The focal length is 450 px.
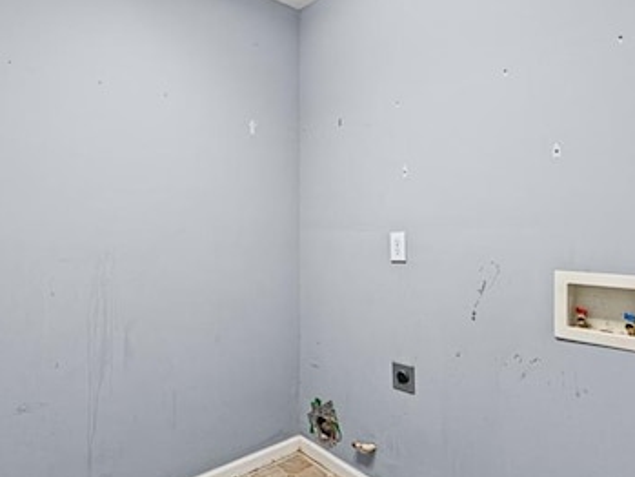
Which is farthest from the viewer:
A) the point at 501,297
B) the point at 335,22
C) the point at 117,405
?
the point at 335,22

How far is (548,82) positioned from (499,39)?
0.23 meters

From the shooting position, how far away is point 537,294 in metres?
1.33

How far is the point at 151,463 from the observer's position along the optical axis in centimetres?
180

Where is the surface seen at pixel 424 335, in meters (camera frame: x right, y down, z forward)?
(0.40, 0.36, 1.66)

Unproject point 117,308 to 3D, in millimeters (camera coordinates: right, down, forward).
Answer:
(-744, 262, 1717)

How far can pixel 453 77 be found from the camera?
5.07ft

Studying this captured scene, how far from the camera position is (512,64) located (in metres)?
1.38

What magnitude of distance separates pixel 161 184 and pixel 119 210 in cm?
19

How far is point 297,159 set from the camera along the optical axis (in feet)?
7.37

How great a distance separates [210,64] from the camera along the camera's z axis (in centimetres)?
196

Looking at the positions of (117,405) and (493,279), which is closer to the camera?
(493,279)

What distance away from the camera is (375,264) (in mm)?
1852

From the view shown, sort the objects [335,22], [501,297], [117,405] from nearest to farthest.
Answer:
1. [501,297]
2. [117,405]
3. [335,22]

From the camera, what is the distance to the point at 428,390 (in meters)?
1.65

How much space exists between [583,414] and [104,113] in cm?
185

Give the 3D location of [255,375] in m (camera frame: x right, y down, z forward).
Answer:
(-0.28, 0.64, 2.11)

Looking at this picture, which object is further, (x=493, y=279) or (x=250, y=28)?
(x=250, y=28)

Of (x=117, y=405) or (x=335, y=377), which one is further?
(x=335, y=377)

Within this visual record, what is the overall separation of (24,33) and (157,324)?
1113 mm

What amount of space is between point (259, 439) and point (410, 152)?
1469 millimetres

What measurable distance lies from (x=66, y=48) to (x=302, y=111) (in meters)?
1.02

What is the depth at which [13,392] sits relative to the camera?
1.52 meters
